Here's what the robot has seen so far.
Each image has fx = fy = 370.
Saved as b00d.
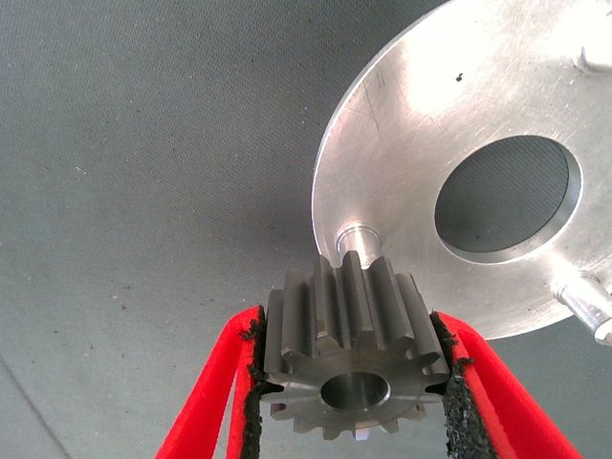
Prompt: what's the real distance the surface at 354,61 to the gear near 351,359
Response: 8.5 cm

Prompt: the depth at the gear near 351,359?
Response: 7.4 cm

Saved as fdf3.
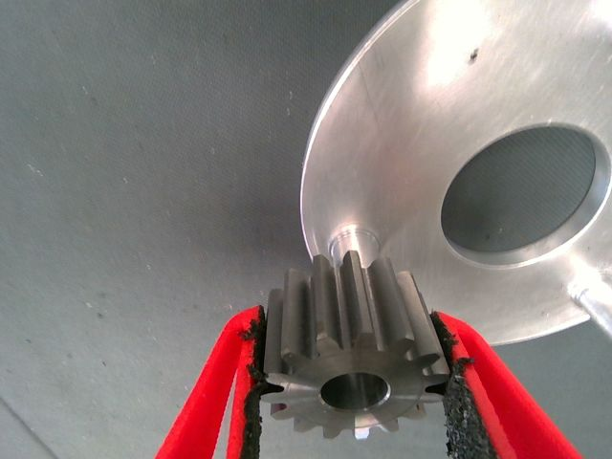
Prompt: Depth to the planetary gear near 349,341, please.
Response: 7.4 cm

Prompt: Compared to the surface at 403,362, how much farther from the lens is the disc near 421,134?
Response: 2.7 cm

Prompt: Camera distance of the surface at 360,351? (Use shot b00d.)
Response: 7.3 cm

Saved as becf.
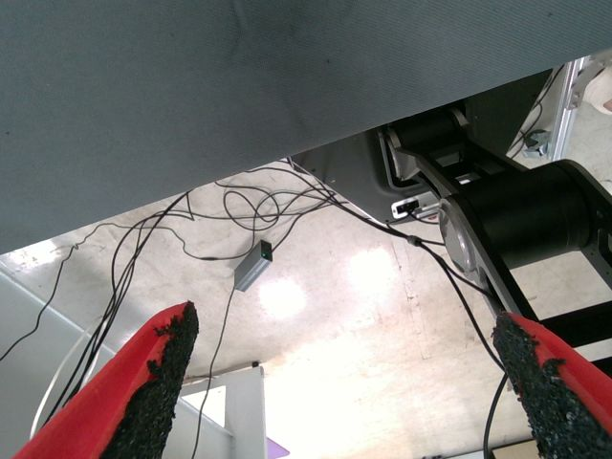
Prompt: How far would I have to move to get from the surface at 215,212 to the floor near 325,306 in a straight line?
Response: 75.6 cm

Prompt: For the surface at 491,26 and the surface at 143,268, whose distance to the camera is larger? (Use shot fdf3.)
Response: the surface at 143,268

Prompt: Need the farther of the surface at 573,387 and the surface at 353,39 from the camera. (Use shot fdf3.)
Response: the surface at 573,387

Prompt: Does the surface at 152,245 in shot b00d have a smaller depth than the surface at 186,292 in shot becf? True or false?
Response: true

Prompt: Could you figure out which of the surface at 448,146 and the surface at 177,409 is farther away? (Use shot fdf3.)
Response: the surface at 177,409

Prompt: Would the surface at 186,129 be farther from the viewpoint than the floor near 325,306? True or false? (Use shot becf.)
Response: false

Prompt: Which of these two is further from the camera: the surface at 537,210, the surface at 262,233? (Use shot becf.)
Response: the surface at 262,233

